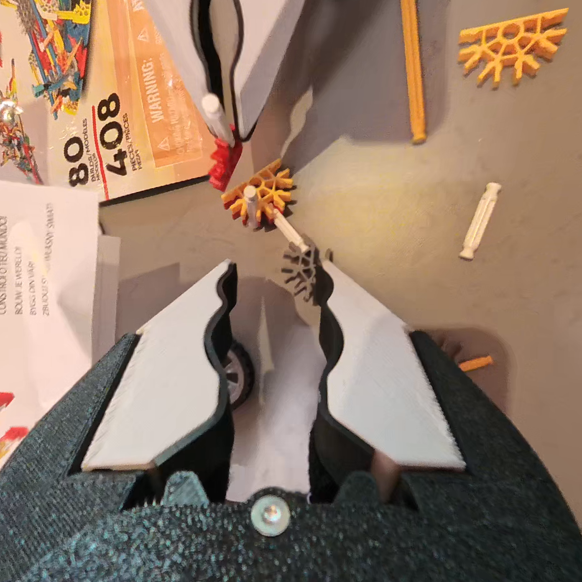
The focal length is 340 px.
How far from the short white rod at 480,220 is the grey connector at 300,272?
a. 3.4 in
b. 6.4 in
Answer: a
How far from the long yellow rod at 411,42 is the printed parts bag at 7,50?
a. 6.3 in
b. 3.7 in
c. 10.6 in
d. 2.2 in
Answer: c
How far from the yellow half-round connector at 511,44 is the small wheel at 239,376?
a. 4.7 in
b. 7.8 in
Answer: b
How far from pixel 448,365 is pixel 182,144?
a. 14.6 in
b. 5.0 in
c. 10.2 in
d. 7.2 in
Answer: d
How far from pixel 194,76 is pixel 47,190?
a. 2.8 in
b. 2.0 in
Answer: a
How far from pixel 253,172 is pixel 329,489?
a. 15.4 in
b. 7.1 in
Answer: b
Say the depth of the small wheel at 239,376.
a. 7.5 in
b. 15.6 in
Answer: a
